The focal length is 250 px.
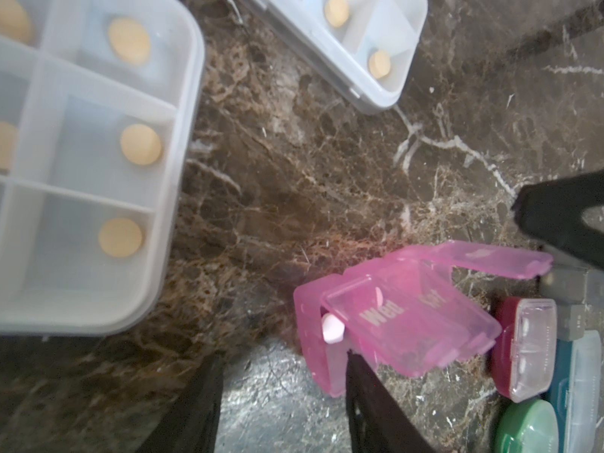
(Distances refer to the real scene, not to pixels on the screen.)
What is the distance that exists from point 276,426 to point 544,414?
9.30 inches

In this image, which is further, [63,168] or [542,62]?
[542,62]

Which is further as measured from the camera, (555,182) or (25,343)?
(555,182)

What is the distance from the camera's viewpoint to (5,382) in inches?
2.55

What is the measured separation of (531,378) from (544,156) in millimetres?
181

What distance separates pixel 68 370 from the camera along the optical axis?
0.237 feet

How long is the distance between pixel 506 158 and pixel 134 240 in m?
0.261

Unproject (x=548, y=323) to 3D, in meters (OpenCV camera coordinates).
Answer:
(0.197, 0.073, 0.220)

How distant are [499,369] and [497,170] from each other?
0.454ft

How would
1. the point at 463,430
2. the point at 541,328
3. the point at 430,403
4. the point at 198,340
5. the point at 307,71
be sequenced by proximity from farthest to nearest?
the point at 541,328 → the point at 463,430 → the point at 430,403 → the point at 307,71 → the point at 198,340

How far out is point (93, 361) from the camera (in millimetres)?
75

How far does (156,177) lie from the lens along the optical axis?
7.7 centimetres

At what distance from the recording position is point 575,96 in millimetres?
289

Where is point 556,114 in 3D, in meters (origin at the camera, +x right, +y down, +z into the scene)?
(0.243, -0.101, 0.264)

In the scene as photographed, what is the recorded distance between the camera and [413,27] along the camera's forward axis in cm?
13.3

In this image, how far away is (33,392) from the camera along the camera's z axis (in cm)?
6.8

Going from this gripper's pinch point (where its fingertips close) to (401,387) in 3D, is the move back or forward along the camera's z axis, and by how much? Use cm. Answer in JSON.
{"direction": "forward", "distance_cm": 5.9}

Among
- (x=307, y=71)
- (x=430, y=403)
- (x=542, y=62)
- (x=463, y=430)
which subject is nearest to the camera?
(x=307, y=71)

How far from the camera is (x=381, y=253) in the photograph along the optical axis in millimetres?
143

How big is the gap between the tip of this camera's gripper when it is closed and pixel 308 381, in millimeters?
32

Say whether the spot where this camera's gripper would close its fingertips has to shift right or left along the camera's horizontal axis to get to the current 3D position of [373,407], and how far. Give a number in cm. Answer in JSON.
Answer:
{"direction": "right", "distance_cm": 2.7}

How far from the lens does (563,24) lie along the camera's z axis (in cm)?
26.8

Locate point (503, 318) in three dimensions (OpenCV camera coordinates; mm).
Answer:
(147, 63, 199)

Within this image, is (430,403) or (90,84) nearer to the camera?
(90,84)

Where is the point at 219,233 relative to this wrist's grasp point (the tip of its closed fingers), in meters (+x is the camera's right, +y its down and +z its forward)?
(-0.025, -0.048, 0.001)

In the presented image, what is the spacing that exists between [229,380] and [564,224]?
5.13 inches

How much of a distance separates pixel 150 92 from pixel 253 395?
0.370 ft
